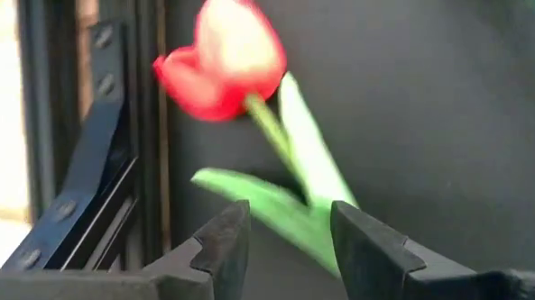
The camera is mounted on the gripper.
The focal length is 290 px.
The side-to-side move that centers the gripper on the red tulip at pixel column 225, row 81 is 2.6 centimeters left.
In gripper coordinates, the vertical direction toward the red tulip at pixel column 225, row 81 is up.
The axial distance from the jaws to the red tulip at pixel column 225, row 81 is 2.1 centimeters.
